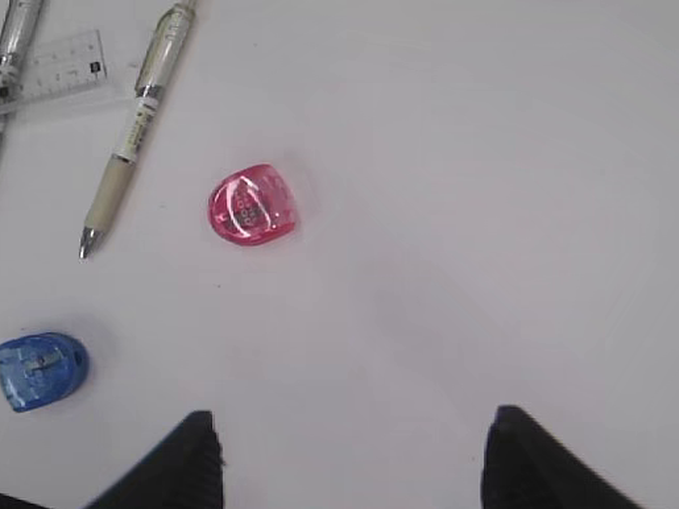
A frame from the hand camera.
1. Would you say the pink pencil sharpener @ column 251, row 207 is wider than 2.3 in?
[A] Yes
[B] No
B
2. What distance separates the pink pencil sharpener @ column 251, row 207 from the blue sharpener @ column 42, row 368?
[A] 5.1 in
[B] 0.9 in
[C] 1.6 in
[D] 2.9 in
A
